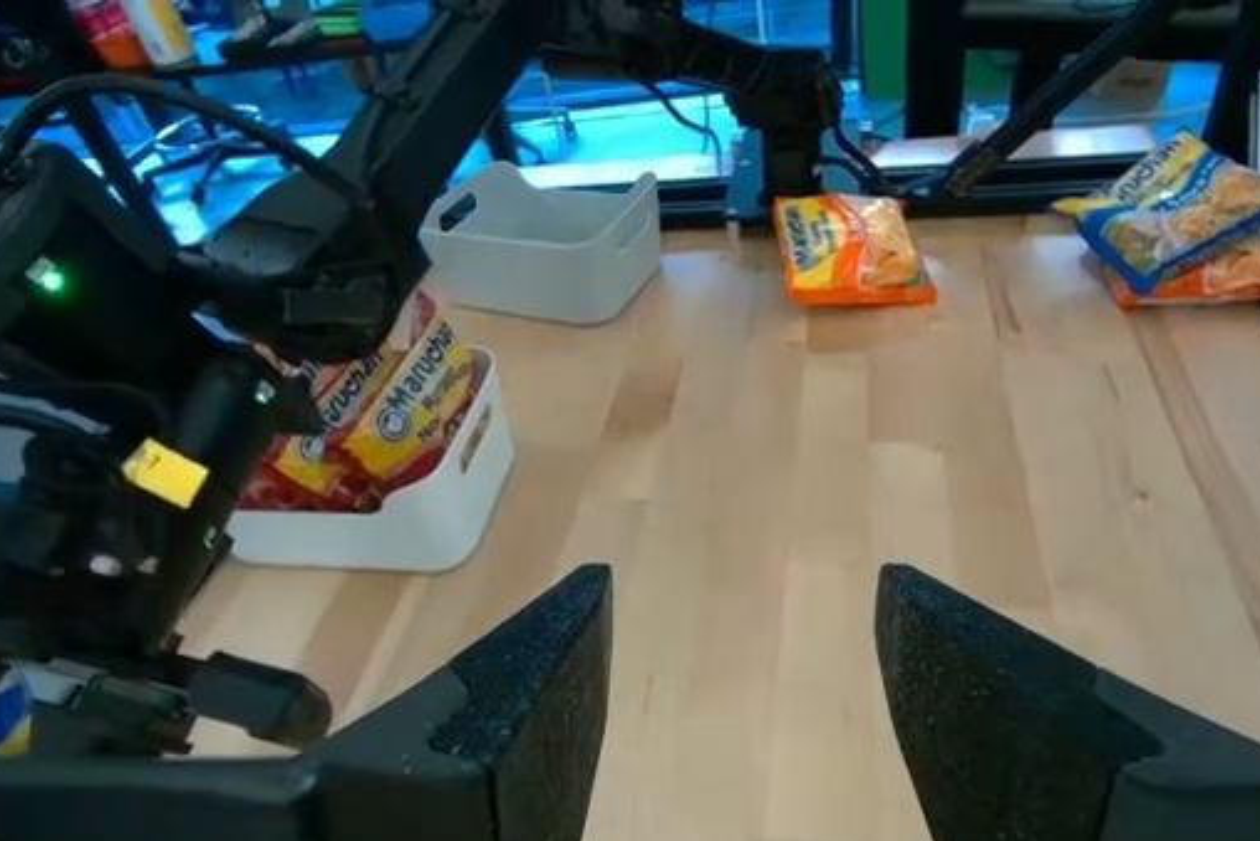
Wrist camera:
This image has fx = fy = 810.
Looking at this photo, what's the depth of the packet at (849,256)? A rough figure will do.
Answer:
65 cm
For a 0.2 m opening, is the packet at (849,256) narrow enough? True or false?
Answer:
True
